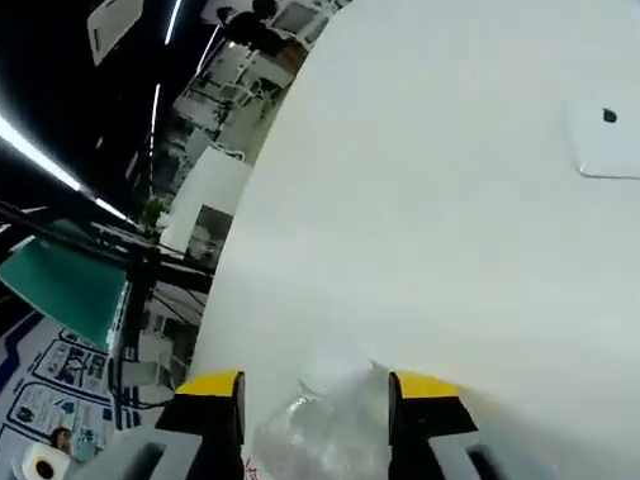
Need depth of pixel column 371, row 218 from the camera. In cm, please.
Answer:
18.2 centimeters
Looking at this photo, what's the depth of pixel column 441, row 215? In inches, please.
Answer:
5.4 inches
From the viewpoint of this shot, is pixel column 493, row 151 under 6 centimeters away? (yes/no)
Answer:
no
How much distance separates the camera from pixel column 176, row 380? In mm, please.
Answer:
1600 millimeters
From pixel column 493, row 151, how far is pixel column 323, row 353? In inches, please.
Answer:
6.6 inches
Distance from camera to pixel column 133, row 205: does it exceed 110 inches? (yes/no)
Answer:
yes
